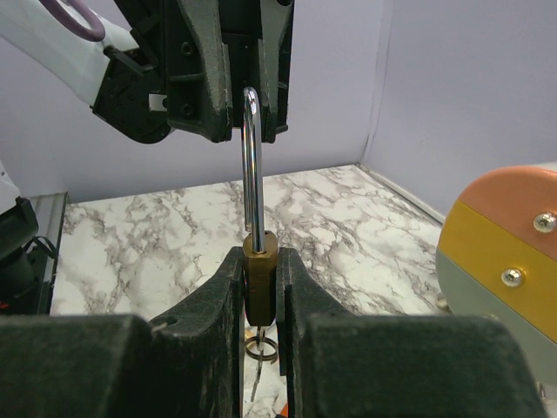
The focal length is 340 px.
In the real scene, the spot at pixel (208, 109) and the spot at pixel (432, 265) are separated by 57 centimeters, point to point.
In this photo, of the spot at pixel (278, 188) and the spot at pixel (432, 265), the one closer to the camera is the spot at pixel (432, 265).
The depth of the spot at pixel (208, 109) is 13 centimeters.
In this image, the spot at pixel (439, 115) is behind the spot at pixel (150, 239) by roughly 10 centimeters.
The depth of the spot at pixel (271, 27) is 15 centimeters.
